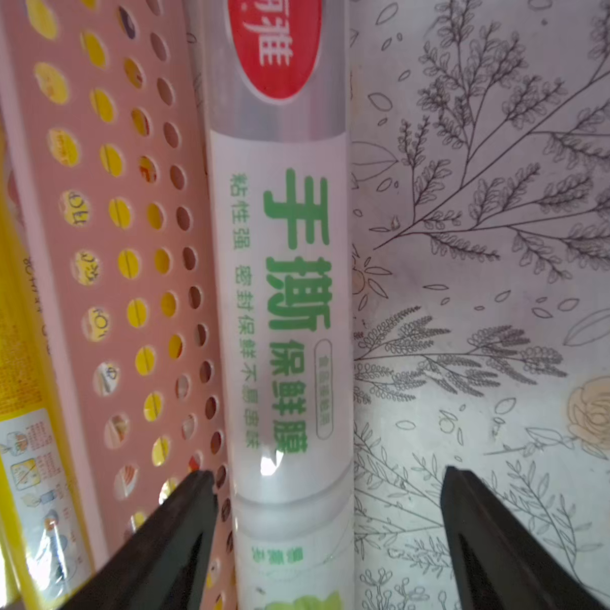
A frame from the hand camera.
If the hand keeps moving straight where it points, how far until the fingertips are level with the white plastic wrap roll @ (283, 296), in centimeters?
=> Around 3.1 centimeters forward.
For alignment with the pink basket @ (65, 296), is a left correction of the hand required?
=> yes
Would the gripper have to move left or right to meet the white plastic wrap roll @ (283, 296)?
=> Should be left.
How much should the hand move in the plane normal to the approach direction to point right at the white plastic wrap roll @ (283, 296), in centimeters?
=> Go 1.4 centimeters left and 4.2 centimeters up.
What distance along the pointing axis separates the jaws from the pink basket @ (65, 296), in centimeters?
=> Around 1.6 centimeters forward.
